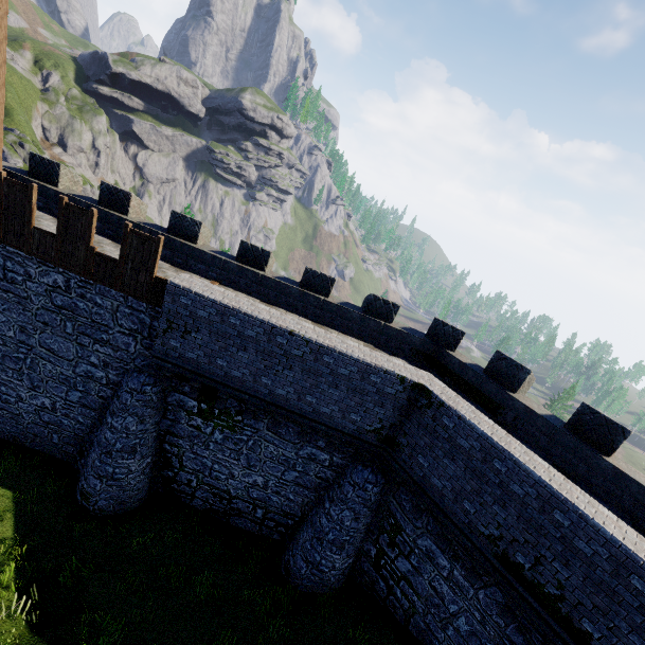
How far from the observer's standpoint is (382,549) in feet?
37.7

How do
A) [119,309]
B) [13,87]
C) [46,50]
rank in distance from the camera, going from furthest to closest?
[46,50] > [13,87] > [119,309]

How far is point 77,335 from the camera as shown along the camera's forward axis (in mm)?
11472

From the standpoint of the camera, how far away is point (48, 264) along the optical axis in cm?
1073

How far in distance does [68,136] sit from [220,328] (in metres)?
79.9

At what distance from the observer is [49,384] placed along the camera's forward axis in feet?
40.4

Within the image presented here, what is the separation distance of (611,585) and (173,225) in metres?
16.5

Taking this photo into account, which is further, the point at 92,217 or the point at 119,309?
the point at 119,309

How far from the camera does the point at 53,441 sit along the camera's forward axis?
1320 cm

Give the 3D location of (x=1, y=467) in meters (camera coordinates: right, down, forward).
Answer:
(-11.41, 5.16, 12.05)

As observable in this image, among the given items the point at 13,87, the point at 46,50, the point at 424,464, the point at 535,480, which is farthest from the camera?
the point at 46,50

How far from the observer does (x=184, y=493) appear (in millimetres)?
13331

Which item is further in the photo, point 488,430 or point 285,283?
point 285,283

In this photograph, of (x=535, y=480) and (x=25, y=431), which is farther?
(x=25, y=431)

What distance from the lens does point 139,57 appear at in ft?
249

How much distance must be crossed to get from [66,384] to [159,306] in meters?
5.16

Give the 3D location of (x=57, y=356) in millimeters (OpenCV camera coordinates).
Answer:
(-9274, 1187, 11856)

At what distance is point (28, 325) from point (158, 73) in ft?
292

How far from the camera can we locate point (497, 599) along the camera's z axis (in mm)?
8821

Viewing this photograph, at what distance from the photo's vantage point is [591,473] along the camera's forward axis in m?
10.3

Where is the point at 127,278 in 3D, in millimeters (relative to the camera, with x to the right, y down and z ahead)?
(-6069, -1380, 10531)

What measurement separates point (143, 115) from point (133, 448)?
92.6m

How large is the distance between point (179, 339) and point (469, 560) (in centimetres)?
1051
